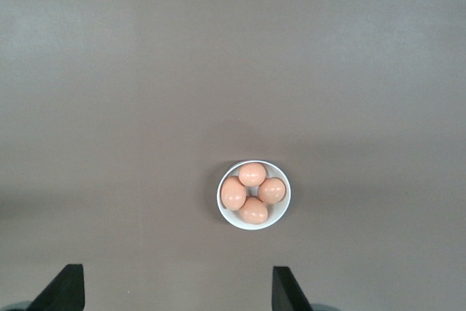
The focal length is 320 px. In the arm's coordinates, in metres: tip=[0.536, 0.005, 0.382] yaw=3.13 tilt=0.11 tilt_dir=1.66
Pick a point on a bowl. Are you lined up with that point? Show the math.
Bowl: at (230, 215)
Where the gripper would land: (190, 139)
Offset right in the picture ≈ 0.063 m
Offset up in the picture ≈ -0.121 m
Picture right, in the arm's axes = (cos(yaw), sin(yaw)) = (cos(3.13), sin(3.13)) = (-1.000, 0.012)
Picture up, in the arm's axes = (-sin(yaw), cos(yaw)) = (-0.012, -1.000)
Move = offset right × picture right + offset up × picture up = 0.063 × (-1.000, 0.012) + (-0.121) × (-0.012, -1.000) = (-0.062, 0.122) m
New position = tip + move = (0.536, 0.005) + (-0.062, 0.122) = (0.474, 0.127) m
Distance to move = √((-0.062)² + 0.122²) = 0.137 m
Lined up (within 0.02 m)? 0.137 ≥ 0.02, so no
